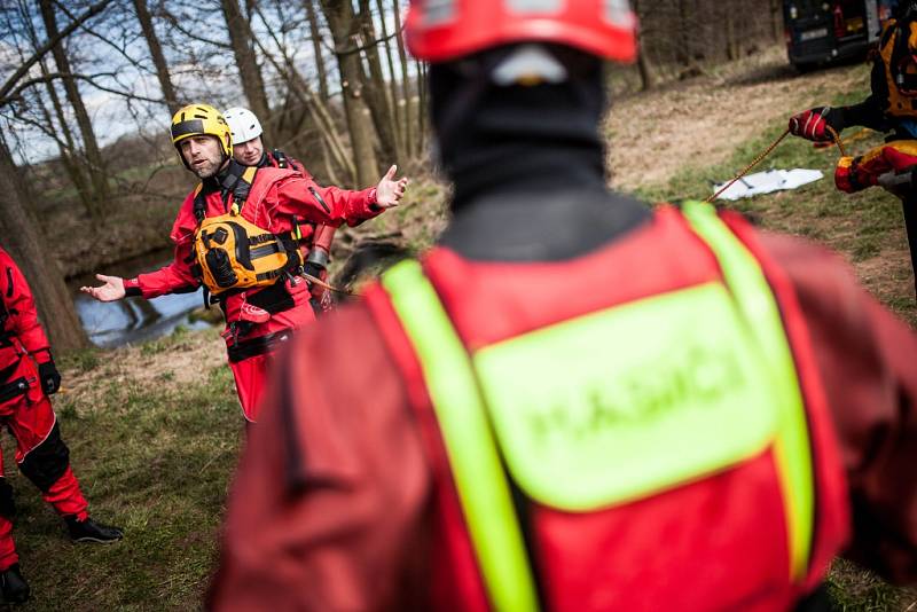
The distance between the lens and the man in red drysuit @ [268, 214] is 14.3 feet.
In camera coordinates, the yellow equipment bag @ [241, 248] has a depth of 14.0 feet.
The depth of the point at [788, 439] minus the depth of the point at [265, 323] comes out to -7.3 feet.
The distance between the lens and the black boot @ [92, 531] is 15.9 feet.
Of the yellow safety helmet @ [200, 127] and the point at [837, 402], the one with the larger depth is the yellow safety helmet @ [200, 127].
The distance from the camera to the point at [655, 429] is 7.0 feet.
